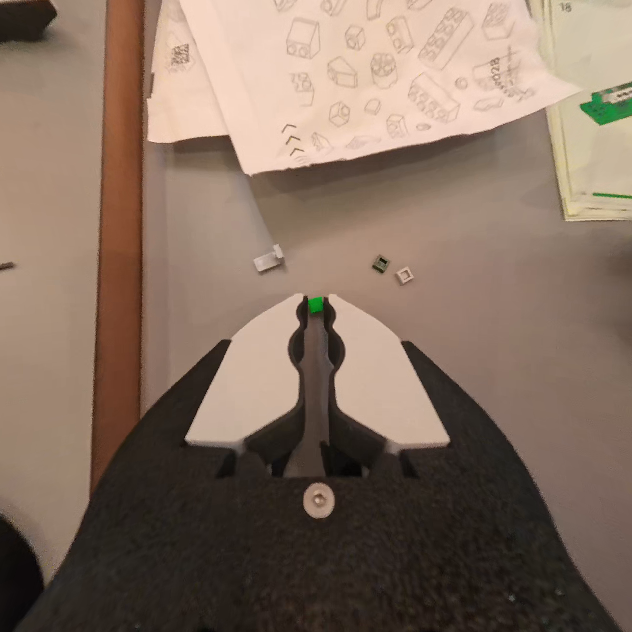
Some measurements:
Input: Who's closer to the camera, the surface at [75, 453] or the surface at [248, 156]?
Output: Closer: the surface at [75, 453]
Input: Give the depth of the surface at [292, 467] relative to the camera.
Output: It's roughly 5.5 inches from the lens.
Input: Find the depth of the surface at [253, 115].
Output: Around 5.5 inches.
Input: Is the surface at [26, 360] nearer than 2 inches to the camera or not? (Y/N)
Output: N.
